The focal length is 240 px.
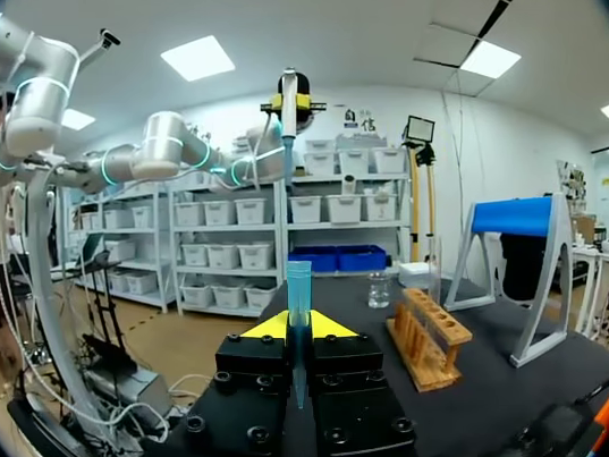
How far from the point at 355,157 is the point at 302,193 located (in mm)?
715

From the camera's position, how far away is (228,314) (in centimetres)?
235.7

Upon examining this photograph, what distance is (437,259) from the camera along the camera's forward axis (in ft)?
1.088

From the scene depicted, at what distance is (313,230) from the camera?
2627 mm

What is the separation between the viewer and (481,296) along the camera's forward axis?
1.756 ft

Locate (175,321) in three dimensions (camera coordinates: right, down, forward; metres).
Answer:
(-1.331, 0.966, 2.082)

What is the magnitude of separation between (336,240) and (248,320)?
1.251m

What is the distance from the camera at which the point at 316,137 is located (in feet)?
8.422

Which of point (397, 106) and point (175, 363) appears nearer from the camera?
point (175, 363)

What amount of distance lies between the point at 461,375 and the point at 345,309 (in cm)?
39.0

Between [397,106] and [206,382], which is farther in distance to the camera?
[397,106]

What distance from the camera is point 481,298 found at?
0.493m

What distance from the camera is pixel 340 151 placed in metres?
2.064

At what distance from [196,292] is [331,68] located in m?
2.757

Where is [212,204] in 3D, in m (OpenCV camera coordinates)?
(-0.895, -0.232, 2.211)

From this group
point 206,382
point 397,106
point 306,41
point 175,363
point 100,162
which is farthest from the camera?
point 397,106

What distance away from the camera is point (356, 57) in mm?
1954

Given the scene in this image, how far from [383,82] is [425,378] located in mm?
3011

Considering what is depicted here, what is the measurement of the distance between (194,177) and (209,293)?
1.187 meters

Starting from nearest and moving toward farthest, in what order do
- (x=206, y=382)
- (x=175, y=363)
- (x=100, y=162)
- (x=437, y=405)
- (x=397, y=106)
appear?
1. (x=437, y=405)
2. (x=100, y=162)
3. (x=206, y=382)
4. (x=175, y=363)
5. (x=397, y=106)

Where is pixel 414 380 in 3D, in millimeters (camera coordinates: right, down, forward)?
(159, 218, 266)

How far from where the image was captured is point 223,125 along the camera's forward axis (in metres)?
2.690

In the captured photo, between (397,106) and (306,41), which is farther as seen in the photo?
(397,106)
